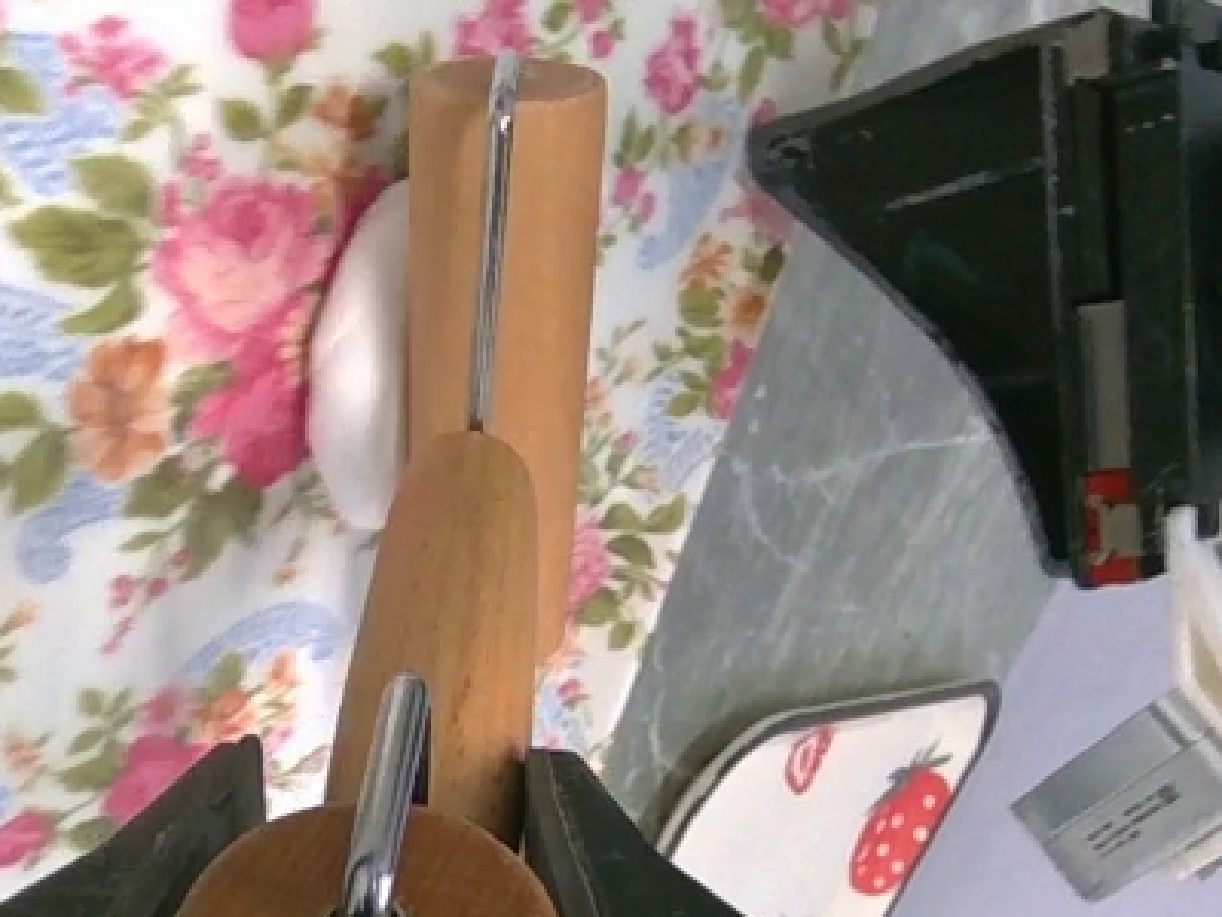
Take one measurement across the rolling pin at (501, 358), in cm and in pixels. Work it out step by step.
Actual span ≈ 2.9 cm
Endpoints: (410, 357), (587, 360)
Span in pixels = √((587 − 410)² + (360 − 357)²) = 177 px
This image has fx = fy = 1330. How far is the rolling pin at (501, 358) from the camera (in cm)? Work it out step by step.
Distance from the camera = focal length × actual span ÷ span in pixels = 1330 × 2.9 ÷ 177 = 21.8 cm
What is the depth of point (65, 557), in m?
0.230
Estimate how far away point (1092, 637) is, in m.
0.635
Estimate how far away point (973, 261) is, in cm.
26.2
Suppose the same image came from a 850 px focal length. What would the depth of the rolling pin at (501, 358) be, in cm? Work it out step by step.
Distance from the camera = focal length × actual span ÷ span in pixels = 850 × 2.9 ÷ 177 = 13.9 cm
